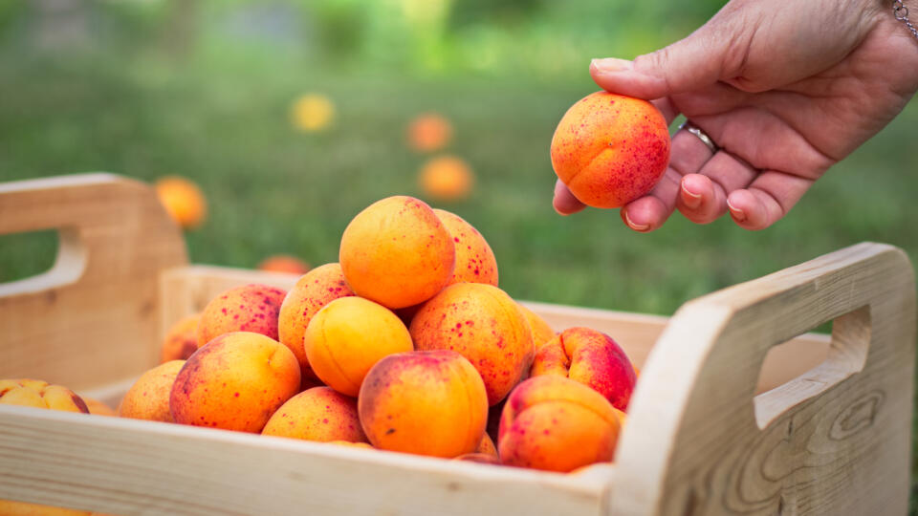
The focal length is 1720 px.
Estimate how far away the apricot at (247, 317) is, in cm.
72.3
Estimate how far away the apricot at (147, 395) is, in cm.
70.5
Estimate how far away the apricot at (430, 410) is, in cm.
62.8
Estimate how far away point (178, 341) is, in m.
0.783
